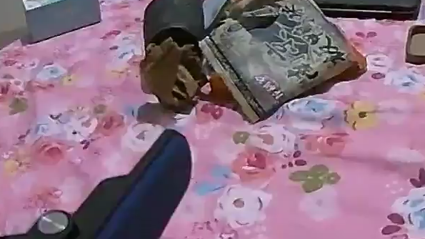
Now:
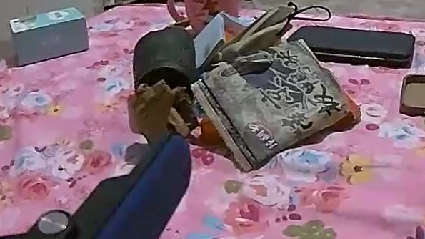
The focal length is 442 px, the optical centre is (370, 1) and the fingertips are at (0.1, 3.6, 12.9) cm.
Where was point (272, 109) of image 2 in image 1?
[277, 61]
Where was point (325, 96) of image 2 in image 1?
[330, 47]
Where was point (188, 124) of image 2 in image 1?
[197, 81]
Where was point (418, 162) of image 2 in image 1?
[422, 107]
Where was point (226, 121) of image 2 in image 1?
[233, 75]
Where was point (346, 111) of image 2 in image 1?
[351, 61]
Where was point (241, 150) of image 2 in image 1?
[248, 102]
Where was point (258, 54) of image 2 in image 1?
[264, 9]
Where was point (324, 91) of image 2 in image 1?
[329, 42]
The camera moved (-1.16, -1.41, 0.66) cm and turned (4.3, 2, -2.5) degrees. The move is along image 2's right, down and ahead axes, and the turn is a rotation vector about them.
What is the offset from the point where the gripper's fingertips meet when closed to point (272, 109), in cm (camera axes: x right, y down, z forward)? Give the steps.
Match in image 1: (277, 61)
Lens distortion: too large to triangulate
Estimated depth ≈ 33.5 cm
Right of the camera ≈ -7.7 cm
Down from the camera ≈ 8.5 cm
From the fingertips = (right, down, depth) − fingertips = (-7.7, 8.5, 33.5) − (0.1, 3.6, 12.9) = (-7.8, 4.9, 20.6) cm
Would closing now pinch that exact spot? no
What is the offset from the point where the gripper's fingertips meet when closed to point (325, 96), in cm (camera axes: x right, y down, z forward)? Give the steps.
Match in image 1: (330, 47)
Lens distortion: too large to triangulate
Estimated depth ≈ 36.3 cm
Right of the camera ≈ -3.8 cm
Down from the camera ≈ 8.0 cm
From the fingertips = (right, down, depth) − fingertips = (-3.8, 8.0, 36.3) − (0.1, 3.6, 12.9) = (-3.9, 4.4, 23.4) cm
Would closing now pinch that exact spot? no
